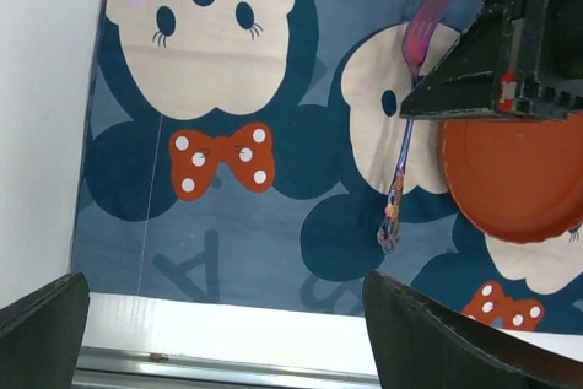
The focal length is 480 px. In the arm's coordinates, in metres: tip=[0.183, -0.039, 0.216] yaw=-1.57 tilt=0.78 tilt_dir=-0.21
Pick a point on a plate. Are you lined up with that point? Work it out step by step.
Plate: at (527, 179)
Spot straight below the gripper: (170, 217)
Gap right in the picture ≈ 0.298 m
Gap up in the picture ≈ 0.026 m
Picture right, in the arm's axes = (cos(yaw), sin(yaw)) = (cos(-1.57), sin(-1.57)) = (0.001, -1.000)
Picture up, in the arm's axes = (-sin(yaw), cos(yaw)) = (1.000, 0.001)
Move = gap right × picture right + gap up × picture up = 0.298 × (0.001, -1.000) + 0.026 × (1.000, 0.001) = (0.026, -0.298) m
Goal = tip + move = (0.183, -0.039) + (0.026, -0.298) = (0.209, -0.337) m
Distance to move = √(0.026² + (-0.298)²) = 0.299 m
Lined up (within 0.02 m)? 0.299 ≥ 0.02, so no
